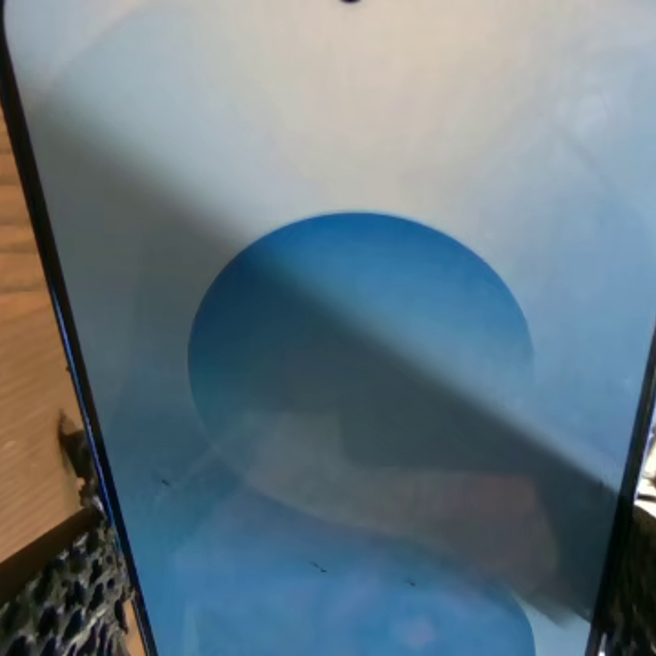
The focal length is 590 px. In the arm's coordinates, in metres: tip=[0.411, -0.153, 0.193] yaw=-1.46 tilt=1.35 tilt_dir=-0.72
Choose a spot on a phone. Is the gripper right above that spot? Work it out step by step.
Phone: at (363, 190)
Going straight down, the gripper lands: left of the picture
Gap right in the picture ≈ -0.042 m, ignoring height (the point only appears right of the landing spot because of the viewpoint)
Gap up in the picture ≈ 0.038 m
Picture right, in the arm's axes = (cos(yaw), sin(yaw)) = (cos(-1.46), sin(-1.46)) = (0.111, -0.994)
Picture up, in the arm's axes = (-sin(yaw), cos(yaw)) = (0.994, 0.111)
Move = gap right * picture right + gap up * picture up = -0.042 * (0.111, -0.994) + 0.038 * (0.994, 0.111) = (0.033, 0.046) m
New position = tip + move = (0.411, -0.153) + (0.033, 0.046) = (0.444, -0.107) m
Distance to move = sqrt(0.033^2 + 0.046^2) = 0.057 m
Lined up (within 0.02 m)? 0.057 >= 0.02, so no
